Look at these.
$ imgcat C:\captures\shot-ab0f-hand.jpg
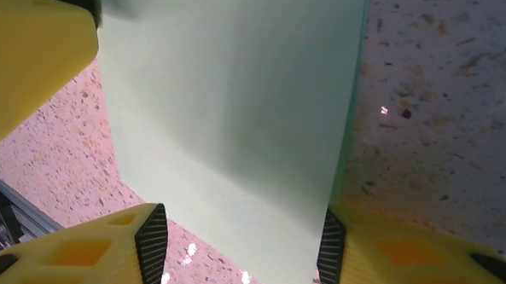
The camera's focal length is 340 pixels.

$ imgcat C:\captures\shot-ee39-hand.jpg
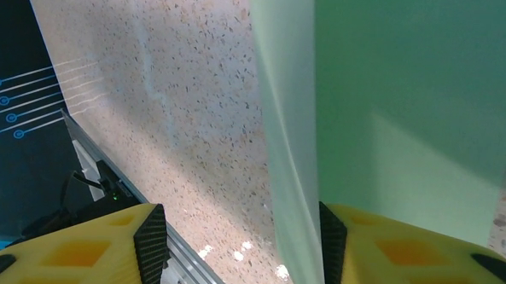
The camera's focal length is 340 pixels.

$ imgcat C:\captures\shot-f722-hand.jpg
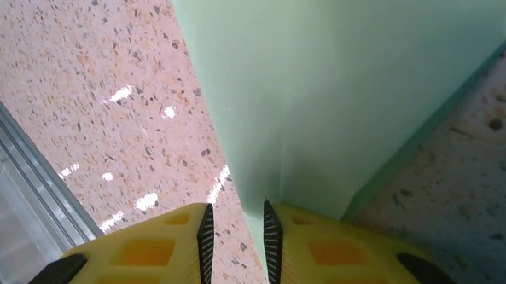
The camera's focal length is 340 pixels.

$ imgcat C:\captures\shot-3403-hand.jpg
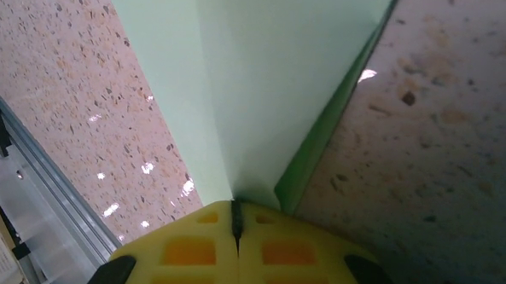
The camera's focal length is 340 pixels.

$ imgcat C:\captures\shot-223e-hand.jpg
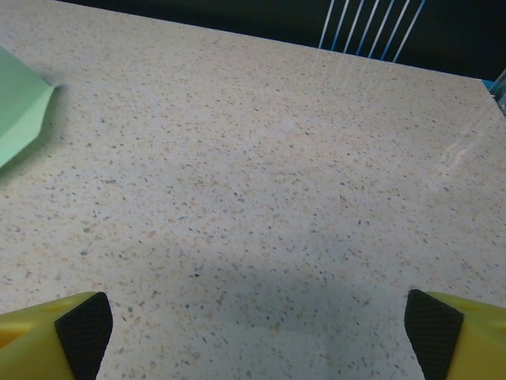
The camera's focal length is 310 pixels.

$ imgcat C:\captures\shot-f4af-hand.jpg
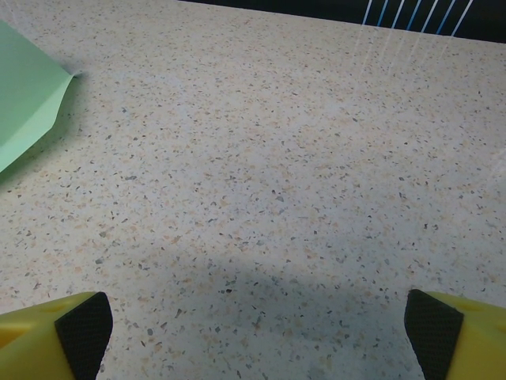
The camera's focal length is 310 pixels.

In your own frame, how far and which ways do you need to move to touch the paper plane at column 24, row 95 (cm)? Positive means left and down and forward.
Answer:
(18.2, -3.5, 17.9)
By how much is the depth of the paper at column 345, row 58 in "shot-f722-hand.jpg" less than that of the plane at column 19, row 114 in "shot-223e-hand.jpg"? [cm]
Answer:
20.0
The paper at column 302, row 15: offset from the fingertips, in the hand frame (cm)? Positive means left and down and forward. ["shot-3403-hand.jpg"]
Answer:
(-1.0, -6.0, -1.3)
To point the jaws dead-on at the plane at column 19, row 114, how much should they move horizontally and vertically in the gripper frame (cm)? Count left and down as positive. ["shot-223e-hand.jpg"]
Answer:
(20.6, -1.5)
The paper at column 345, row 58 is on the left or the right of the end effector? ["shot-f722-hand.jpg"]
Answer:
right
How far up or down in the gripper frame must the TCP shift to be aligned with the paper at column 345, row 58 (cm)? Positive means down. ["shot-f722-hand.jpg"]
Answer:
-4.9
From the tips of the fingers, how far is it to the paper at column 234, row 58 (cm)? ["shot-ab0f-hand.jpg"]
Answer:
4.5
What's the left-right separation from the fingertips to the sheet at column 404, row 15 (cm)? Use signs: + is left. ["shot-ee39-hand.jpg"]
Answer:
-4.7
